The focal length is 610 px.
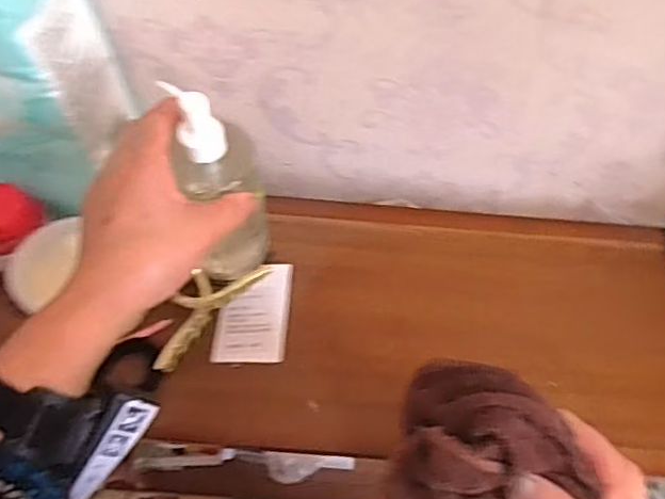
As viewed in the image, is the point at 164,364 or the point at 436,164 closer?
the point at 164,364

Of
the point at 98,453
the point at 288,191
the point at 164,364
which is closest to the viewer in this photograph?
the point at 98,453

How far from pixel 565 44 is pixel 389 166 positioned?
20.4cm

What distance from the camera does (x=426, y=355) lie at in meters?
0.495

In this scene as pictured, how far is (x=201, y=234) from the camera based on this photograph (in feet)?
1.263

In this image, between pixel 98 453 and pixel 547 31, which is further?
pixel 547 31

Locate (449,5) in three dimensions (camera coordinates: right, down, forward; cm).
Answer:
(8.5, -17.7, 42.4)

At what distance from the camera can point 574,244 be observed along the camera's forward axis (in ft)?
1.762

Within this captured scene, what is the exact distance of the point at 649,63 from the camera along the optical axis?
43.0cm

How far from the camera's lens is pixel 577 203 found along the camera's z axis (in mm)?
576

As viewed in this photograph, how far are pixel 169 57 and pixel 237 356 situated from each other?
0.246 meters

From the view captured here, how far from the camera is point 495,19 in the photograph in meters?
0.425

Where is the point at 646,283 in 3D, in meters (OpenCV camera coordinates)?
(0.279, 0.030, 0.510)

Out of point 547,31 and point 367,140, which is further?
point 367,140

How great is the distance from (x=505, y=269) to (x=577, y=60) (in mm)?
187

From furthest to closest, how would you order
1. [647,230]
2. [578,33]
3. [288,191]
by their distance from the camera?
[288,191] > [647,230] > [578,33]

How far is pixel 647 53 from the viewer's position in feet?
1.391

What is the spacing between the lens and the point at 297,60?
1.591 ft

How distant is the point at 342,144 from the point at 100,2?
0.720 feet

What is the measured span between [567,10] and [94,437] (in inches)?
16.06

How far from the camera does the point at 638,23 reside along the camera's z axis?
402 millimetres

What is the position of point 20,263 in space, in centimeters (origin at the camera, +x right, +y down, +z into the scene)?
(-21.9, 0.9, 47.2)

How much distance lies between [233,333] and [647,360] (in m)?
0.340
